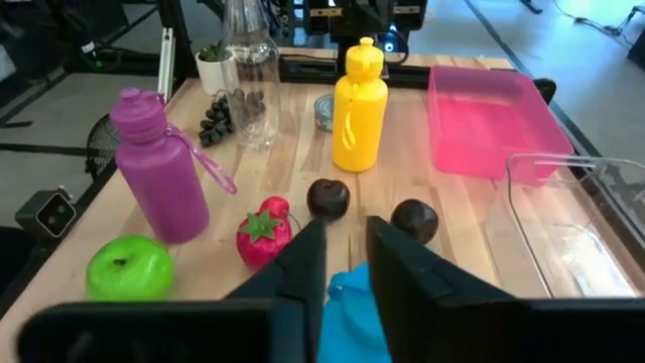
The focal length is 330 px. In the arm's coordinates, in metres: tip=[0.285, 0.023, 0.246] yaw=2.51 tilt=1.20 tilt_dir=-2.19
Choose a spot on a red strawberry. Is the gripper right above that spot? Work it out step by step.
Red strawberry: at (264, 234)
Spot straight below the gripper: below the picture
Gap right in the picture ≈ -0.076 m
Gap up in the picture ≈ 0.154 m
Picture right, in the arm's axes = (cos(yaw), sin(yaw)) = (cos(2.51), sin(2.51)) = (-0.807, 0.590)
Picture up, in the arm's axes = (-sin(yaw), cos(yaw)) = (-0.590, -0.807)
Move = gap right · picture right + gap up · picture up = -0.076 · (-0.807, 0.590) + 0.154 · (-0.590, -0.807) = (-0.030, -0.169) m
New position = tip + move = (0.285, 0.023) + (-0.030, -0.169) = (0.255, -0.146) m
Distance to move = √((-0.030)² + (-0.169)²) = 0.172 m
Lined up (within 0.02 m)? 0.172 ≥ 0.02, so no
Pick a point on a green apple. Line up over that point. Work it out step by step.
Green apple: at (129, 266)
Spot straight below the gripper: below the picture
Gap right in the picture ≈ -0.201 m
Gap up in the picture ≈ 0.107 m
Picture right, in the arm's axes = (cos(yaw), sin(yaw)) = (cos(2.51), sin(2.51)) = (-0.807, 0.590)
Picture up, in the arm's axes = (-sin(yaw), cos(yaw)) = (-0.590, -0.807)
Move = gap right · picture right + gap up · picture up = -0.201 · (-0.807, 0.590) + 0.107 · (-0.590, -0.807) = (0.099, -0.205) m
New position = tip + move = (0.285, 0.023) + (0.099, -0.205) = (0.384, -0.182) m
Distance to move = √(0.099² + (-0.205)²) = 0.228 m
Lined up before moving (within 0.02 m)? 0.228 ≥ 0.02, so no
